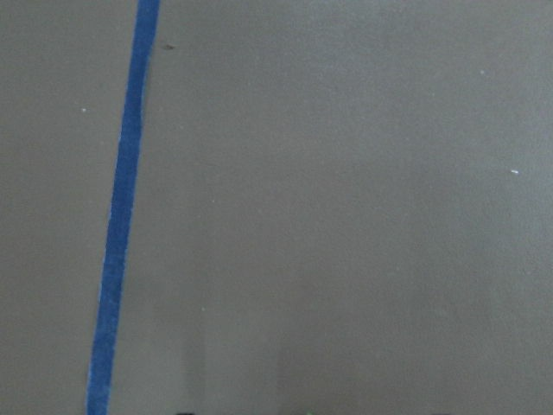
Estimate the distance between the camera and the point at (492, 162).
Estimated at 16 centimeters.
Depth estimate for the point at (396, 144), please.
Estimated at 17 centimeters.
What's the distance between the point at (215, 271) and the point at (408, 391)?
About 9 centimeters.
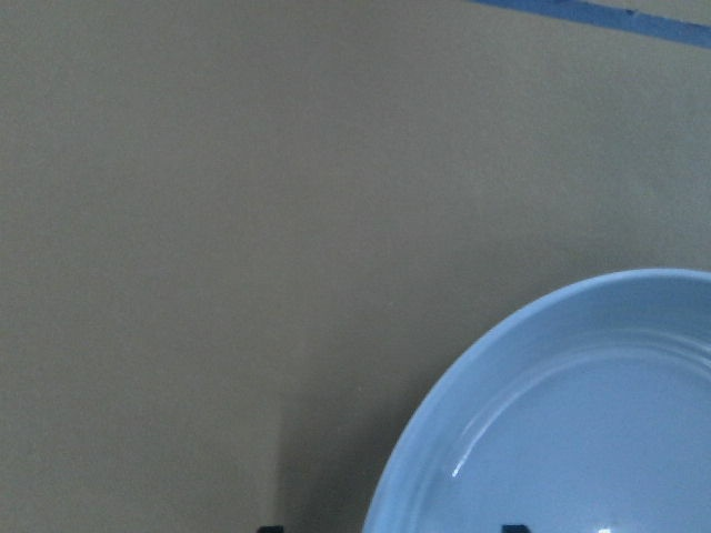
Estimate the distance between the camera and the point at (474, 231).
Estimated at 18 centimeters.
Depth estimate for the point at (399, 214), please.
Estimated at 18 centimeters.
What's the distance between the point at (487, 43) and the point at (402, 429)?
About 14 centimeters.
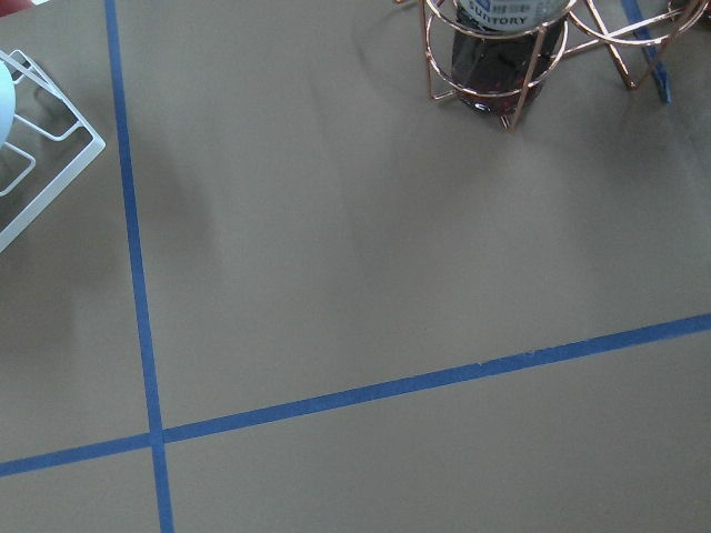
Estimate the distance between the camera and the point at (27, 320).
Estimated at 41 centimeters.
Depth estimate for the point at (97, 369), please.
Estimated at 39 centimeters.
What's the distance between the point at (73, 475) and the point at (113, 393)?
About 7 centimeters.
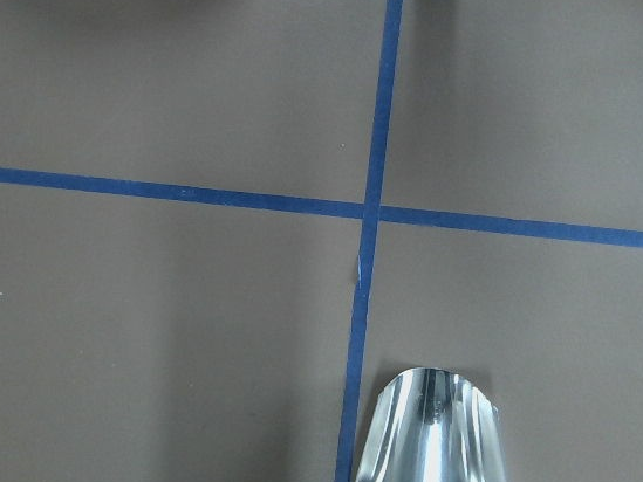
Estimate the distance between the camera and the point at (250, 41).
Estimated at 35 centimeters.
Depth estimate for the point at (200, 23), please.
Estimated at 35 centimeters.
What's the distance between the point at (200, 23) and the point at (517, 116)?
About 21 centimeters.
